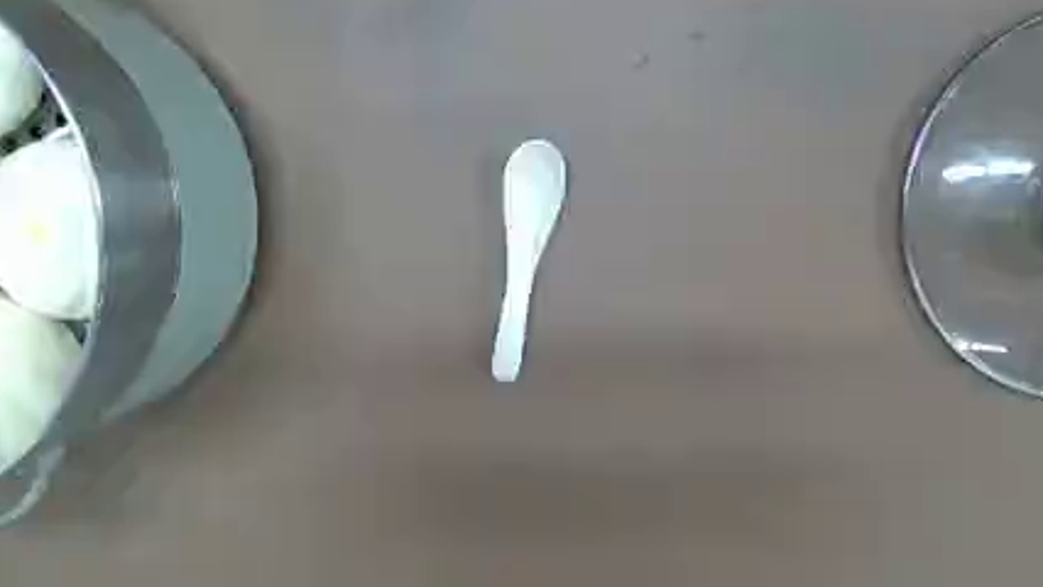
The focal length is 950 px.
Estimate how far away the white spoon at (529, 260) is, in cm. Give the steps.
Actual size: about 13.2 cm
Opposite edges: (523, 357), (537, 140)
Size in the image = sqrt((537 - 523)^2 + (357 - 140)^2) = 217 px
Depth = focal length * actual size / size in the image = 950 * 13.2 / 217 = 57.8 cm
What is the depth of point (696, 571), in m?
0.610
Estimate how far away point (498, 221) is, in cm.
57.0
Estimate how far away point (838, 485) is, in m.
0.599
